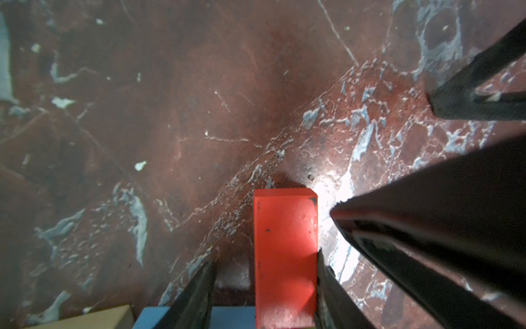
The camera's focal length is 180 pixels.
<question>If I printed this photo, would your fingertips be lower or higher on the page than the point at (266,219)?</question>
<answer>lower</answer>
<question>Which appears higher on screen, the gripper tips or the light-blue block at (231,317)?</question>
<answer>the gripper tips</answer>
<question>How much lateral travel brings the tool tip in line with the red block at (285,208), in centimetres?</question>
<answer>right: 1</answer>
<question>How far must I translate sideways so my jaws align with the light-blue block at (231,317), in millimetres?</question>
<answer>left: 16</answer>
